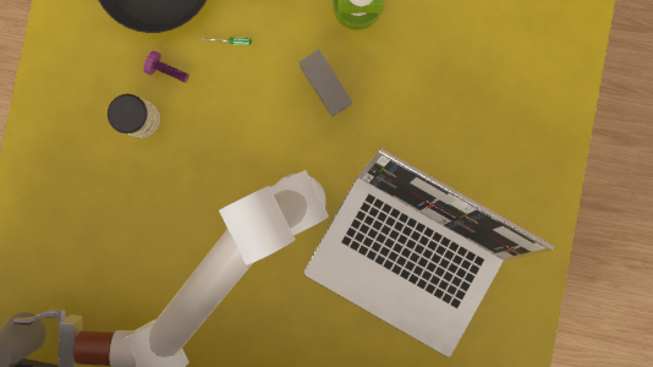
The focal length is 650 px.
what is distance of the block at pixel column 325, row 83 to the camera approximately 123 cm
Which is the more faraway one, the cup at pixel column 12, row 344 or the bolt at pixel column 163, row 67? the bolt
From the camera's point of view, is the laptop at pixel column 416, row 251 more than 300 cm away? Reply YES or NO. NO
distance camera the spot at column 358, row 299 approximately 129 cm
